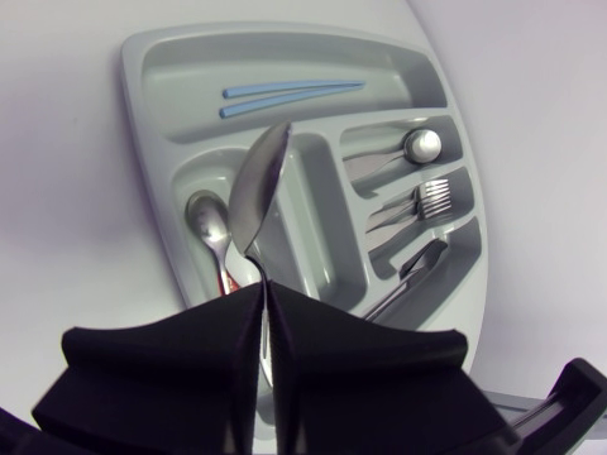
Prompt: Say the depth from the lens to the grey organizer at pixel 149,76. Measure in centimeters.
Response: roughly 15.3 centimeters

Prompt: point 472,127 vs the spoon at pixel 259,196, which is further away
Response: point 472,127

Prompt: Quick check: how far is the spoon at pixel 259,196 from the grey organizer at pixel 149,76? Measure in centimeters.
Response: roughly 13.6 centimeters

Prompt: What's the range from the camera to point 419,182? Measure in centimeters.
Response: roughly 29.6 centimeters

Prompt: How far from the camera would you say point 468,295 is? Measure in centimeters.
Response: roughly 44.2 centimeters

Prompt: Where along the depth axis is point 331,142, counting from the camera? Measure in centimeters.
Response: roughly 19.1 centimeters

